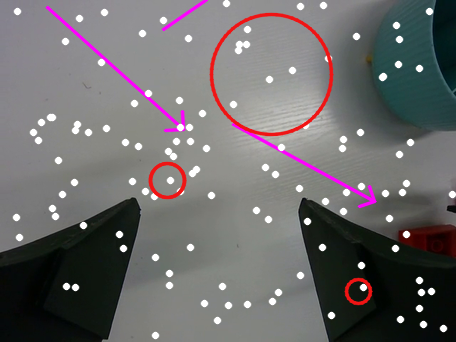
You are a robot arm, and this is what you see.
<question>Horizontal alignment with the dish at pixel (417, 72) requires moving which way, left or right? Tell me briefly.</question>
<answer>Right for the dish at pixel (417, 72).</answer>
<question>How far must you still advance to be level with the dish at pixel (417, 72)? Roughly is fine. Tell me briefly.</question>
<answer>12 cm along the approach axis.</answer>
